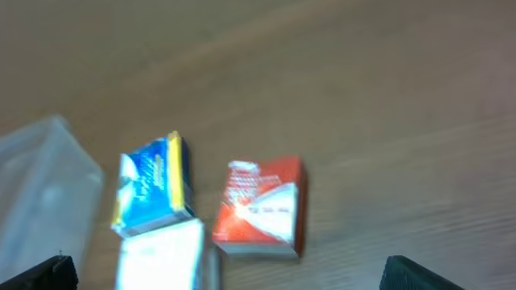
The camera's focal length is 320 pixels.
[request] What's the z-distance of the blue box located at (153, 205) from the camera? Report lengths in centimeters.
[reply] 33.2 centimeters
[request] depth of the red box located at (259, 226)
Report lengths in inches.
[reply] 10.5 inches
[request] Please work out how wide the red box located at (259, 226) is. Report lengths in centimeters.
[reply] 7.4 centimeters
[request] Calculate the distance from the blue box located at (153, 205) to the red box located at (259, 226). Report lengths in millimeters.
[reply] 122 millimeters
